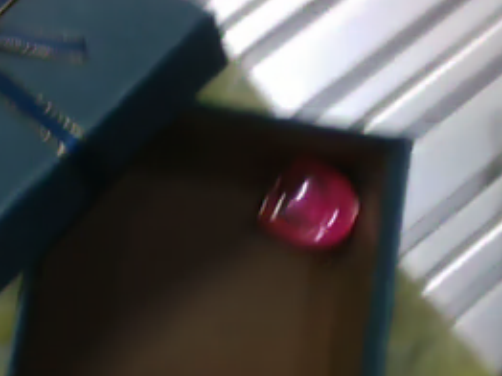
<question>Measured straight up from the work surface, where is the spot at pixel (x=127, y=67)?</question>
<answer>It's 9.5 centimeters up.</answer>
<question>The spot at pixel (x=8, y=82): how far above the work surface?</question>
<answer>It's 7.9 centimeters up.</answer>
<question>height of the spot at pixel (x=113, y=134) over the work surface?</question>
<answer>Its height is 8.9 centimeters.</answer>
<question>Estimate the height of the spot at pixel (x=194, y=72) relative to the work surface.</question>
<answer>Its height is 8.3 centimeters.</answer>
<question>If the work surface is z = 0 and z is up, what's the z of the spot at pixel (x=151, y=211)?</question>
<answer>It's 0.0 centimeters up.</answer>
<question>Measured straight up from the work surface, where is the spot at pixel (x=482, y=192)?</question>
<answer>Its height is 0.0 centimeters.</answer>
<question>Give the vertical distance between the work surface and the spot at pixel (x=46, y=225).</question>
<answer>It's 7.8 centimeters up.</answer>
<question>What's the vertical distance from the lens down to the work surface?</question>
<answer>The camera is at 40.1 centimeters.</answer>
